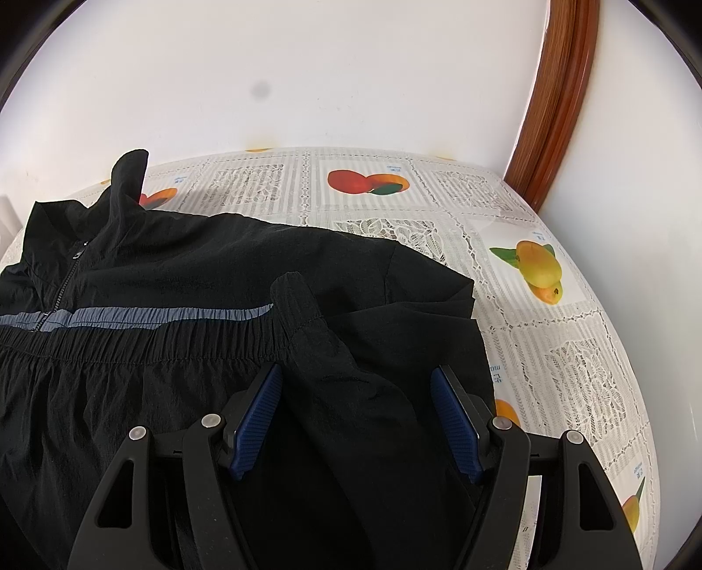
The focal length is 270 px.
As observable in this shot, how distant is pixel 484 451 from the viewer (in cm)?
6.1

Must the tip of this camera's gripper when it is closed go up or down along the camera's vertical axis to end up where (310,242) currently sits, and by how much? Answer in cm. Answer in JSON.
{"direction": "up", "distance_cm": 6.6}

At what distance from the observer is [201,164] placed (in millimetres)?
259

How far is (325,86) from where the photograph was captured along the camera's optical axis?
241mm

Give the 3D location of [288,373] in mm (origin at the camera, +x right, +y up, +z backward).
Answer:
(-28, -34, -113)

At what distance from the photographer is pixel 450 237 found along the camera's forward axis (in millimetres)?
202

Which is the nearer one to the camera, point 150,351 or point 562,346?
point 150,351

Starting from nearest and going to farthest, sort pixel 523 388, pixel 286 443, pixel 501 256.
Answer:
pixel 286 443, pixel 523 388, pixel 501 256

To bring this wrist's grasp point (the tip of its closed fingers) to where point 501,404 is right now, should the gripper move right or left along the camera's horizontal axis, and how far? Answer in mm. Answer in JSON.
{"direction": "right", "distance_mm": 79}

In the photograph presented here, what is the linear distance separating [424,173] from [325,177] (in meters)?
0.11

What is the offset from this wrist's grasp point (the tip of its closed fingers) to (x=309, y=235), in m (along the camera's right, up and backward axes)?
(-0.026, 0.070, -0.020)

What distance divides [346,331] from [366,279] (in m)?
0.03

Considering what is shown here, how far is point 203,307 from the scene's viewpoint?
0.13 metres

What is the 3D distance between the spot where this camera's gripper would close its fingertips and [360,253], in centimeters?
6.3

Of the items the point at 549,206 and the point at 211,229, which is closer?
the point at 211,229

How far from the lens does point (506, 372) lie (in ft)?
0.44

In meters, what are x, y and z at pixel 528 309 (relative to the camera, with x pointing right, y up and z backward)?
(0.124, -0.010, -0.163)

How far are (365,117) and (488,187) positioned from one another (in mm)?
170

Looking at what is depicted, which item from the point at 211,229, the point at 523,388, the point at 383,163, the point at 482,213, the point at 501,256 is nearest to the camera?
the point at 523,388

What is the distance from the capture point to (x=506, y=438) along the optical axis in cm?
6.1

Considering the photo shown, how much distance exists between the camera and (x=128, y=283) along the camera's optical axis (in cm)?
13.0

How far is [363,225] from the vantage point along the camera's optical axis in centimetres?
19.8

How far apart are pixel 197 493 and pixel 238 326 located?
0.300 ft

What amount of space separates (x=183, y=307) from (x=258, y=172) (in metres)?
0.18

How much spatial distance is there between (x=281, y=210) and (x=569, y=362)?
244mm

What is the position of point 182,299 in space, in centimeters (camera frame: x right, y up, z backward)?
(-9.6, -0.2, -13.1)

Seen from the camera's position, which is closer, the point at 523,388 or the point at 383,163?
the point at 523,388
